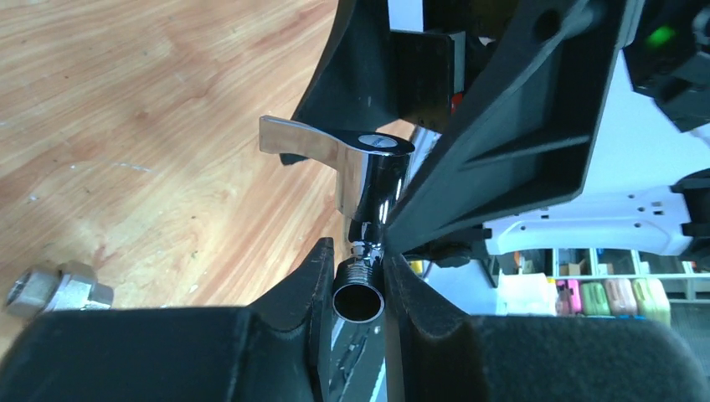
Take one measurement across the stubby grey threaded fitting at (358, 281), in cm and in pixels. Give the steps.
Physical span ≈ 2.1 cm
Opposite edges: (358, 259), (358, 322)
Span in pixels = 322 - 259 = 63 px
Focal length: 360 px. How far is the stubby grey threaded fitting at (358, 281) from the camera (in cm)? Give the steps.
Distance = focal length × physical span / span in pixels = 360 × 2.1 / 63 = 12.0 cm
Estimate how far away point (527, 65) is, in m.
0.10
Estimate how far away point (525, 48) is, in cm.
10.5
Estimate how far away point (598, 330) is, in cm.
3.3
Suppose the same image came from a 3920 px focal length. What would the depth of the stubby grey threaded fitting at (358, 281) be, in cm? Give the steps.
Distance = focal length × physical span / span in pixels = 3920 × 2.1 / 63 = 130.7 cm
